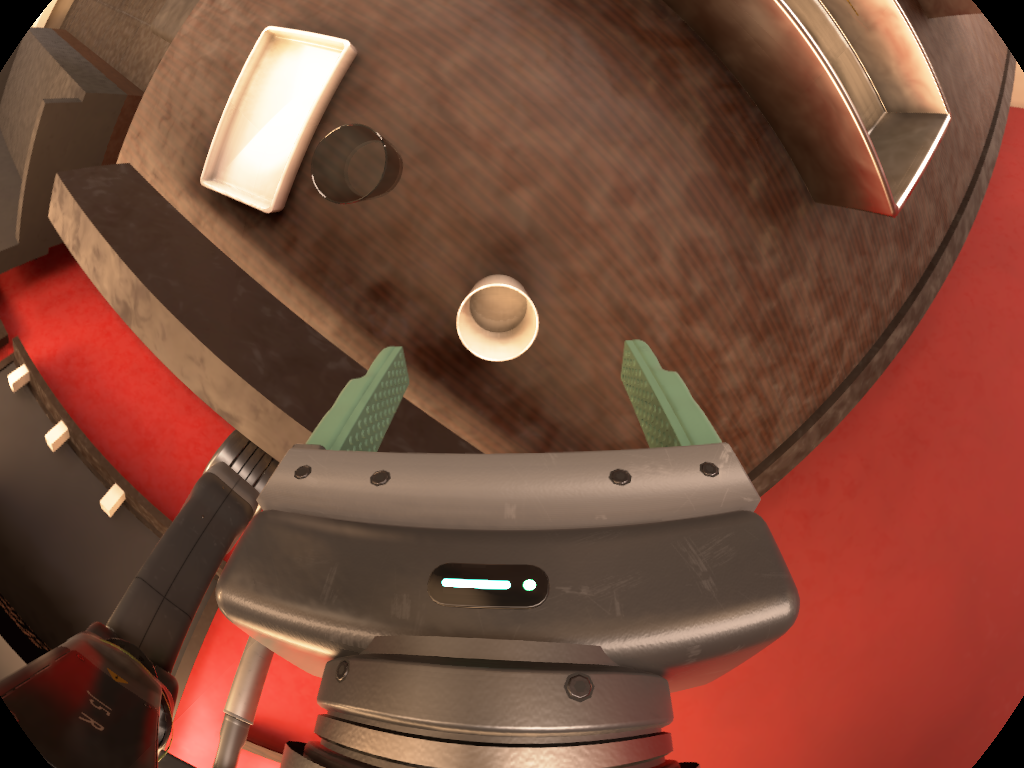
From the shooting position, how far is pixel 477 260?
15.32 inches

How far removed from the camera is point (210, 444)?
1.463 meters

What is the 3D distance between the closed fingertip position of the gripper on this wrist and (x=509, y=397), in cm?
31.2

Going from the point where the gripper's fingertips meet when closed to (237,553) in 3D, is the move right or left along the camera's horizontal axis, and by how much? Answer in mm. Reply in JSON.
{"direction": "left", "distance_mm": 55}

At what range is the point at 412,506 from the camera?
0.066 metres

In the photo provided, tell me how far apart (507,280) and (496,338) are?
0.074m

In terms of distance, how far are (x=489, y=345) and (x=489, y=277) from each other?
0.075 metres

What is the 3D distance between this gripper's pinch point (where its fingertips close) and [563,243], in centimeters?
26.9

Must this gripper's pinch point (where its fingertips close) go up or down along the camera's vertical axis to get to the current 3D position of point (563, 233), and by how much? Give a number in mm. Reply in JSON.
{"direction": "up", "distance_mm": 157}

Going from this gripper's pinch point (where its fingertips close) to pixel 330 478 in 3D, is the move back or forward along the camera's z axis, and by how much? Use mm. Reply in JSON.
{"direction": "back", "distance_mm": 92}

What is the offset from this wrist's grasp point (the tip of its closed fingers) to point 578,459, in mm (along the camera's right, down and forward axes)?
(14, 26, -88)

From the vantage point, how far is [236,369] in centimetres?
24.1

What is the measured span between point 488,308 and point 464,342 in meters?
0.071

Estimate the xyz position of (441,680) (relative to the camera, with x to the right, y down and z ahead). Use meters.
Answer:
(-0.008, 0.034, 0.031)

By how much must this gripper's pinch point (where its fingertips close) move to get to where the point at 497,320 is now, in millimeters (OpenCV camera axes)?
(-17, -63, 251)

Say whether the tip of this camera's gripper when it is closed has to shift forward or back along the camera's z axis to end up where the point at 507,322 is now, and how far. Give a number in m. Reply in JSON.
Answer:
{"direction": "forward", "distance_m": 0.252}

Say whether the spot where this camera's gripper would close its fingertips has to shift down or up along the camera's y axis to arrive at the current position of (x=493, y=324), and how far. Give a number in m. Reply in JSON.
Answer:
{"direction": "up", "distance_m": 0.059}

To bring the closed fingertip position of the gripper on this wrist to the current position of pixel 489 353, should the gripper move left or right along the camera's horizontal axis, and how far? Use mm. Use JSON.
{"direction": "left", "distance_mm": 24}

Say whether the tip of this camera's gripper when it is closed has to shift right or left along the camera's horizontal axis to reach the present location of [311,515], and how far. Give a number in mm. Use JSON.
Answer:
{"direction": "left", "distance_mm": 43}

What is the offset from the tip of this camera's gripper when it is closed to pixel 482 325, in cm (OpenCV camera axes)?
(-3.5, -5.8, 25.3)
